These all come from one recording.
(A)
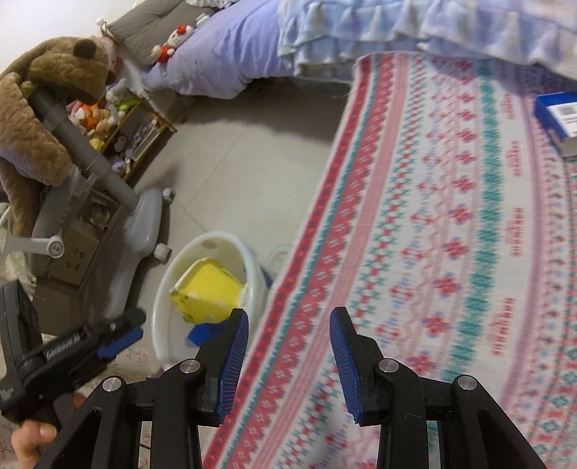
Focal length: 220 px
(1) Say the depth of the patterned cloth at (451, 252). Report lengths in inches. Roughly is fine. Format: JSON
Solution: {"estimate_in": 6}
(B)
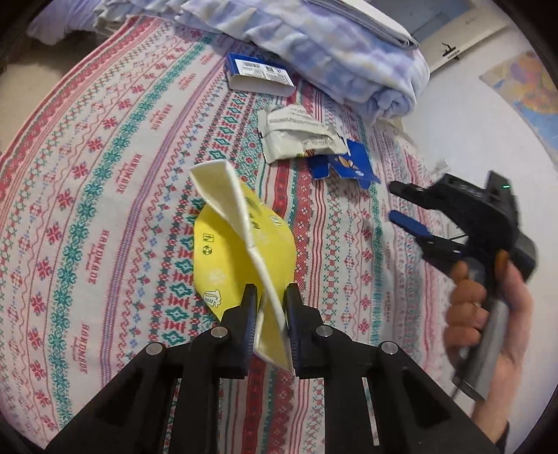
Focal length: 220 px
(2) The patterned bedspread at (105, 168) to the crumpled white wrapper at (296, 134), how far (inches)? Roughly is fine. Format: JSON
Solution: {"estimate_in": 8}
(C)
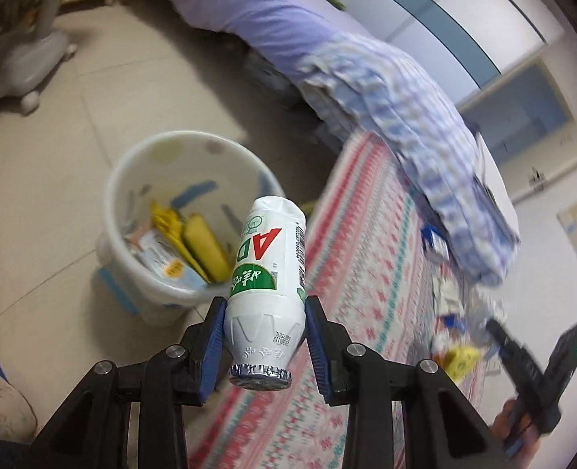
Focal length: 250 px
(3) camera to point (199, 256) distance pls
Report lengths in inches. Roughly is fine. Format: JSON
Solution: {"estimate_in": 13}
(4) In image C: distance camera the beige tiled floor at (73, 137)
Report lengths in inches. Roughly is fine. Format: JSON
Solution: {"estimate_in": 16}
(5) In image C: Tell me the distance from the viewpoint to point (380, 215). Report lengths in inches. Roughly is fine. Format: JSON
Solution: {"estimate_in": 15}
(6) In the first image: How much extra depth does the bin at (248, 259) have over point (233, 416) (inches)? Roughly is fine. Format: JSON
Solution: {"estimate_in": 3}
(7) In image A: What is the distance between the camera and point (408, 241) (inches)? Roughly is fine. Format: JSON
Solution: {"estimate_in": 7}
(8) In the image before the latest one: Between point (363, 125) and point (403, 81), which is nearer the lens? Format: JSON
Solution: {"estimate": "point (403, 81)"}
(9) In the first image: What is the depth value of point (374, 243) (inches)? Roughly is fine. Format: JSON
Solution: {"estimate_in": 8}
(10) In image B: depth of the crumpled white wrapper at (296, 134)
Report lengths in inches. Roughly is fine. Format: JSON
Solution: {"estimate_in": 9}
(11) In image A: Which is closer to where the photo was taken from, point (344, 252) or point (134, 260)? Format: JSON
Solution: {"estimate": "point (344, 252)"}
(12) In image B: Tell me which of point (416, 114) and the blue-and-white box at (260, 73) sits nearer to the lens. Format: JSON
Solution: {"estimate": "blue-and-white box at (260, 73)"}
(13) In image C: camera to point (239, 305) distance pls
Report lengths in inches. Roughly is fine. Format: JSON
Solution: {"estimate_in": 4}
